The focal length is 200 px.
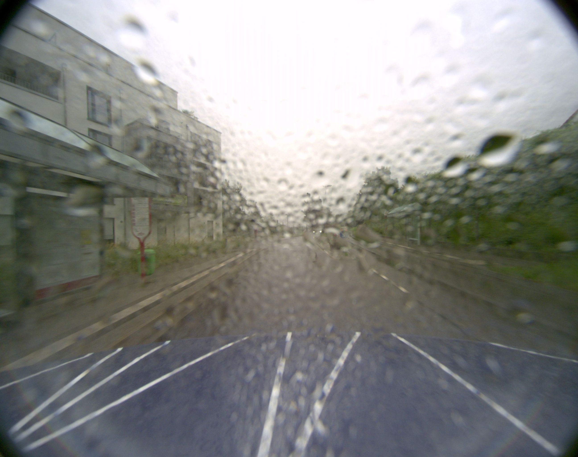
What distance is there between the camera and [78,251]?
4.08m

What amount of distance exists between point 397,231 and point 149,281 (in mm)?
23048

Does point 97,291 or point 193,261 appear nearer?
point 97,291

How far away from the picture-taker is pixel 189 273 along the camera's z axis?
25.2 ft

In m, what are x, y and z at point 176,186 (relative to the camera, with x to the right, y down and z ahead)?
(-11.44, -4.43, 20.45)

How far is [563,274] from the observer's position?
5.48 m

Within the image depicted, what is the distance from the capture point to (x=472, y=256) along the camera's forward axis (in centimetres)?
951

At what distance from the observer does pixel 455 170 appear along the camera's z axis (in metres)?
14.5

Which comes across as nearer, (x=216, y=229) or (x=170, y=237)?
(x=170, y=237)

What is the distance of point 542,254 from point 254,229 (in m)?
35.0

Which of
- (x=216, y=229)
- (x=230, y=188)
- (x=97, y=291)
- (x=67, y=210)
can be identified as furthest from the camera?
(x=230, y=188)

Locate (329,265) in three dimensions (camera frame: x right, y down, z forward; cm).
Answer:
(167, 148, 863)

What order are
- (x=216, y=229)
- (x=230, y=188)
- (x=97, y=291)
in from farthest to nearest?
(x=230, y=188) → (x=216, y=229) → (x=97, y=291)

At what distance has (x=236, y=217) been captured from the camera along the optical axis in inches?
1423

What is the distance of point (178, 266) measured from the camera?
9.84m

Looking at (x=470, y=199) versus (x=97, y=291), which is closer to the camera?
(x=97, y=291)

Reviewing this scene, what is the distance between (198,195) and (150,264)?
2246 centimetres

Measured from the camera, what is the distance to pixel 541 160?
897cm

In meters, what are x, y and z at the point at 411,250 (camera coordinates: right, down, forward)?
(7.71, 1.23, 12.85)

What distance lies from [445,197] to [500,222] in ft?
19.4

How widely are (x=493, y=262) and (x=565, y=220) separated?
2688 mm

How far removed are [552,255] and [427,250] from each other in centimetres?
521

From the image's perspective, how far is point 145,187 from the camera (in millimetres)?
3835
